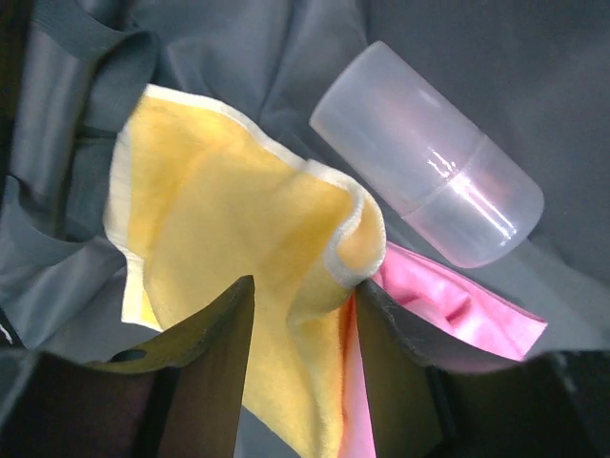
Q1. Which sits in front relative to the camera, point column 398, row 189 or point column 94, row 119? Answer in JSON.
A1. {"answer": "point column 398, row 189"}

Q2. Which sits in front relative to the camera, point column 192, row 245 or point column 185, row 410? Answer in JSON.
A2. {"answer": "point column 185, row 410"}

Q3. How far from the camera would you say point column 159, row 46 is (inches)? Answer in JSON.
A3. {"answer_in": 7.3}

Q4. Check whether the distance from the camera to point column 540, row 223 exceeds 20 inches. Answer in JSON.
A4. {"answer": false}

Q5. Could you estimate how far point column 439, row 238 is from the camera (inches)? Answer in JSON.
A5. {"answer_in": 6.5}

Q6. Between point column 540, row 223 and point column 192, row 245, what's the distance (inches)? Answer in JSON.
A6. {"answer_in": 7.4}

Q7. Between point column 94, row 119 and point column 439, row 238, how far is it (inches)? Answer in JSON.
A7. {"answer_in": 7.8}

